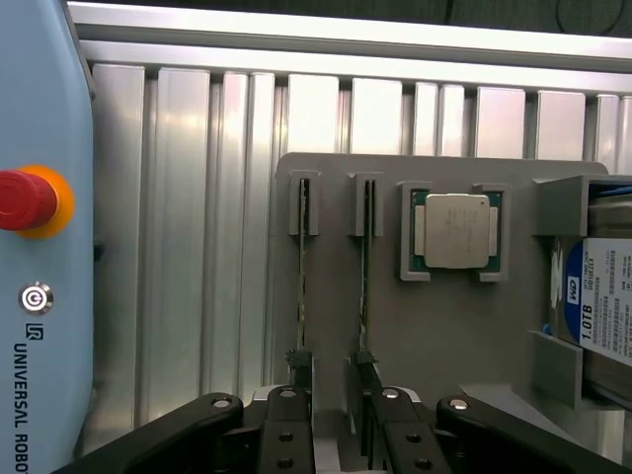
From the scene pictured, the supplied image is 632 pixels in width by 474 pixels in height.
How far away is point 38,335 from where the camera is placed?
20.2 centimetres

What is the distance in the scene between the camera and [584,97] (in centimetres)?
24.9

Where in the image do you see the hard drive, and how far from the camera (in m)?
(603, 305), 0.194 m

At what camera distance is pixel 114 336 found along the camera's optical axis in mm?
238

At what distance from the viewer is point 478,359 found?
0.792 feet

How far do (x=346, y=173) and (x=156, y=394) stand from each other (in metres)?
0.181

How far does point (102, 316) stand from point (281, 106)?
173 millimetres

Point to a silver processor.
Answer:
(455,229)

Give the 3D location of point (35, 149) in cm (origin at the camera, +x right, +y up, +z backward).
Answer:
(-14.3, 4.7, -19.6)

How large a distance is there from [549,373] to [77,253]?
27.3cm

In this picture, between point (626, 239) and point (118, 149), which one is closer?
point (626, 239)

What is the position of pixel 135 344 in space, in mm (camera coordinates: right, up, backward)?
(-111, -64, -240)

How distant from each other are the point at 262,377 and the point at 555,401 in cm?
18.7

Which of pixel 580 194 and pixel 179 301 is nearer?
pixel 580 194

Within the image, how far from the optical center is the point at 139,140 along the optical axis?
236 millimetres

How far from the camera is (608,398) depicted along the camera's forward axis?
0.192 m

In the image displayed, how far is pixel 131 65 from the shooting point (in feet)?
0.778

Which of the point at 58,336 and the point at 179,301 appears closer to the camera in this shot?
the point at 58,336

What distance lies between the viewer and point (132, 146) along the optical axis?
0.236 meters
